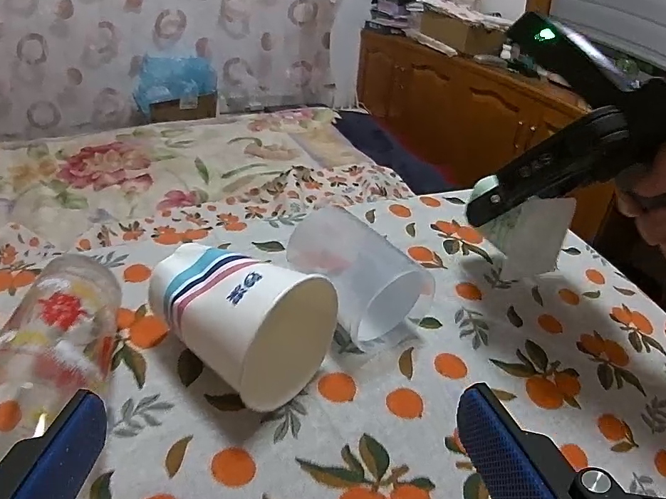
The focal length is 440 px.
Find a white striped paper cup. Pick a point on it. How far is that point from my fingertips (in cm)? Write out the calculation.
Where the fingertips would meet: pixel (282, 381), depth ~ 13.1 cm
White striped paper cup: pixel (257, 322), depth ~ 18.2 cm
Forward = object depth - fingertip depth = 18.2 - 13.1 = 5.1 cm
Right of the fingertips ~ -1.0 cm
Down from the fingertips ~ -1.2 cm
Distance = sqrt(forward**2 + right**2 + down**2) = sqrt(5.1**2 + (-1.0)**2 + (-1.2)**2) = 5.3 cm
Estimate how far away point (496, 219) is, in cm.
27.8
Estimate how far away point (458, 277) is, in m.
0.316
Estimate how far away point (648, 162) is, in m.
0.180
